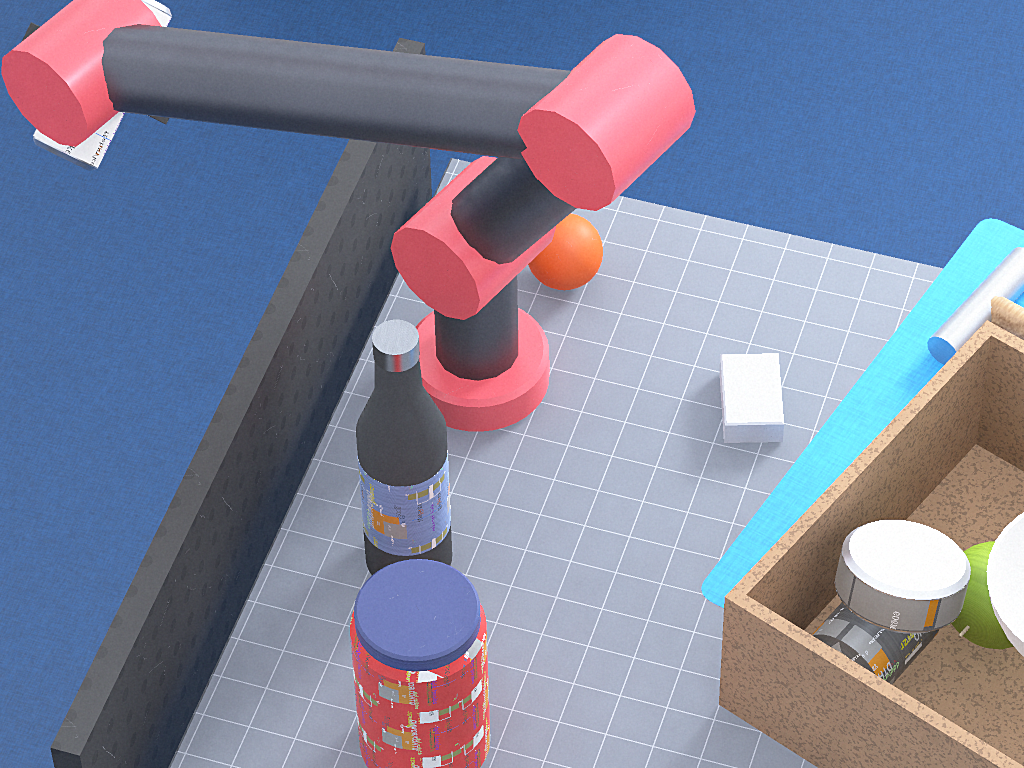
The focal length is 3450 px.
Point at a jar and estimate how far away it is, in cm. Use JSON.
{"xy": [420, 668], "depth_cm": 215.2}
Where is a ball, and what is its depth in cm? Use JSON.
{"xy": [569, 255], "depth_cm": 250.3}
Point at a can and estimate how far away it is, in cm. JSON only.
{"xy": [902, 576], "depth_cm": 222.8}
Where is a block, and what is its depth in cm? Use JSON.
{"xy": [751, 398], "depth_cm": 244.5}
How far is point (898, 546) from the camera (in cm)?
225.6
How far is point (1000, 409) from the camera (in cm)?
239.6
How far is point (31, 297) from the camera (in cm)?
370.3
